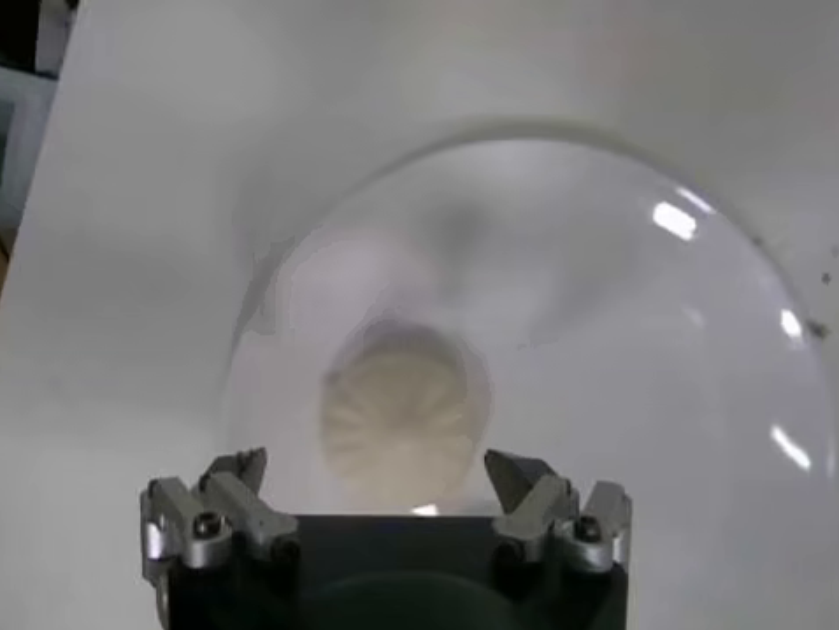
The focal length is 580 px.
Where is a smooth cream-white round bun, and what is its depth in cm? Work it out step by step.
Location: (401, 418)
Edge pixels: (372, 349), (426, 503)
Size in pixels = √((426 − 372)² + (503 − 349)²) = 163 px
True size ≈ 8.9 cm
Depth = focal length × true size ÷ size in pixels = 580 × 8.9 ÷ 163 = 31.7 cm
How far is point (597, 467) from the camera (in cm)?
31.6
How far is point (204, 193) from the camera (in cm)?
32.2
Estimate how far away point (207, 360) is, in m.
0.319
